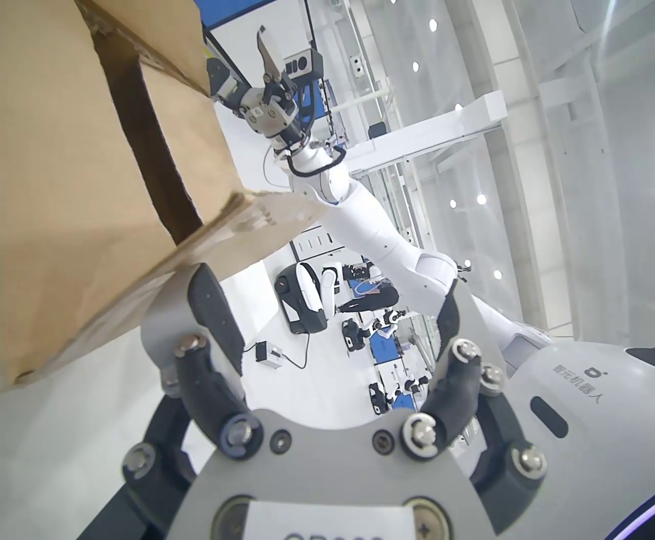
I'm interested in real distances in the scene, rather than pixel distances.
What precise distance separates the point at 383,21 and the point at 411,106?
6.173 ft

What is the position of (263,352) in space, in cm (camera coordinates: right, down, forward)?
(-47.3, 55.7, 162.8)

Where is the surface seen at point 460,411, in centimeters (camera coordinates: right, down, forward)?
(3.5, 3.9, 6.6)

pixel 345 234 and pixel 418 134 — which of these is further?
pixel 418 134

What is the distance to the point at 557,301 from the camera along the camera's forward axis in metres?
4.56

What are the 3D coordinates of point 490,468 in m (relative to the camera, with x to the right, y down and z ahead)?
(0.044, 0.056, 0.064)

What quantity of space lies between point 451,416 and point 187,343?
0.269ft

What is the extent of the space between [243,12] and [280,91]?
2934 millimetres

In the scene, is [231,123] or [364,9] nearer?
[231,123]

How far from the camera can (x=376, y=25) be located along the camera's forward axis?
4967 millimetres

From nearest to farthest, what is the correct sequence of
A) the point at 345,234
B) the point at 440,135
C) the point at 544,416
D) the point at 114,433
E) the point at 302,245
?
the point at 114,433 < the point at 544,416 < the point at 345,234 < the point at 302,245 < the point at 440,135

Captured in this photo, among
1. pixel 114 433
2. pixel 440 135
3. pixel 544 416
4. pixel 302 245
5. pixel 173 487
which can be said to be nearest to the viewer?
pixel 173 487

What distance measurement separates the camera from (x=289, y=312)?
238.2 cm

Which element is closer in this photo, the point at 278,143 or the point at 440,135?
the point at 278,143

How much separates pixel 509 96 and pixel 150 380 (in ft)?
18.04

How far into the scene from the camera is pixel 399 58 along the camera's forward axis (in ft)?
16.88

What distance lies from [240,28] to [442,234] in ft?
18.76

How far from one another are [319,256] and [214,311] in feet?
10.47

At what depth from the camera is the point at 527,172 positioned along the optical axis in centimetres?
402.9

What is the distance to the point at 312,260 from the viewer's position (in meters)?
3.29

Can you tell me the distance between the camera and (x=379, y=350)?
5.04 m

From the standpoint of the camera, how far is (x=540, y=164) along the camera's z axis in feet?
13.02

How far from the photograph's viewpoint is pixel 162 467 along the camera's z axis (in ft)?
0.21
